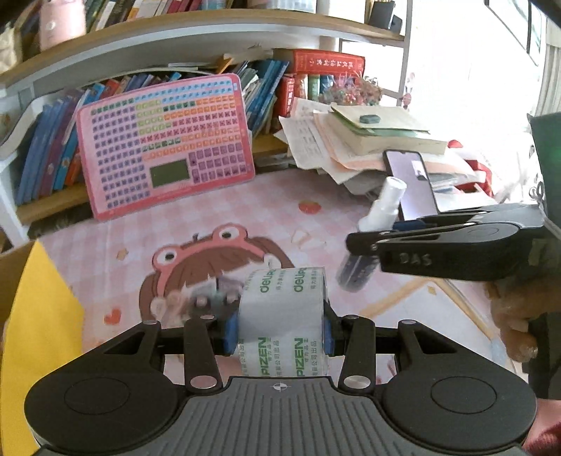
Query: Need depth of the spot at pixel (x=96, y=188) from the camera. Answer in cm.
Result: 36.7 cm
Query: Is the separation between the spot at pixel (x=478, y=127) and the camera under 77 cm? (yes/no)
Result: No
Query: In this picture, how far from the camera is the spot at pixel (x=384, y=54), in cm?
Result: 57.6 cm
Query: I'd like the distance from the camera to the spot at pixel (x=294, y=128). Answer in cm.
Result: 47.6 cm
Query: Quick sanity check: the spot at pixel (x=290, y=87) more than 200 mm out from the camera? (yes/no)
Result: Yes
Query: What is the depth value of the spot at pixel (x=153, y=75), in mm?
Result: 375 mm
